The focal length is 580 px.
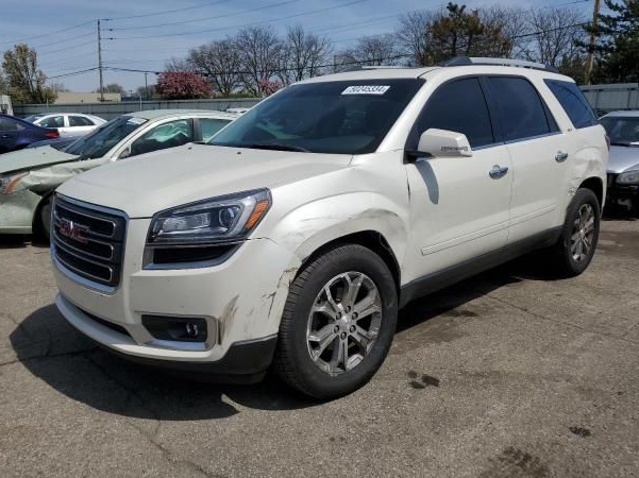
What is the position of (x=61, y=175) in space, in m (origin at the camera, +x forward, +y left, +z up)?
(6.44, 2.90, 0.71)

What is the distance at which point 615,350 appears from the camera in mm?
3842

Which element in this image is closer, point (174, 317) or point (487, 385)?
point (174, 317)

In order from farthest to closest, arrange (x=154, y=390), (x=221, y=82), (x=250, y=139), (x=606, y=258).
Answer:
(x=221, y=82) → (x=606, y=258) → (x=250, y=139) → (x=154, y=390)

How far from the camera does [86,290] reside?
294cm

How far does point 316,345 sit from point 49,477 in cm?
135

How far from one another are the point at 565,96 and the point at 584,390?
9.37 feet

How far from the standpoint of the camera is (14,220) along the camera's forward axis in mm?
6362

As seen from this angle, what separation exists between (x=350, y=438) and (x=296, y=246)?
97cm

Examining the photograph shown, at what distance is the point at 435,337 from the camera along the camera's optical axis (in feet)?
13.3

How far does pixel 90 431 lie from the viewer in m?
2.83

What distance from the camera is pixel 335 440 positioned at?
110 inches

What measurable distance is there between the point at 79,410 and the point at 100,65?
62514mm

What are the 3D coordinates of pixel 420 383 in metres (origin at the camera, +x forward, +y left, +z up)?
(3.35, -0.59, -0.84)

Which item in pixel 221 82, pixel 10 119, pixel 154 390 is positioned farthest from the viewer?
pixel 221 82

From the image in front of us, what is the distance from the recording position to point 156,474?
8.28 ft

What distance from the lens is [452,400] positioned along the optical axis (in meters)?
3.16

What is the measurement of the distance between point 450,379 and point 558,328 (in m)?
1.27

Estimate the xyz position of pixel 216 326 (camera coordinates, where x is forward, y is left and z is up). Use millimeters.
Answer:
(2655, 476, -404)

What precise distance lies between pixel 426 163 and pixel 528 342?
1.47 m

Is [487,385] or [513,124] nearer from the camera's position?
[487,385]

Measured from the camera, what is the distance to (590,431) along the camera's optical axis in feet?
9.42

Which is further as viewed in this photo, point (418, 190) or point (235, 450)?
point (418, 190)
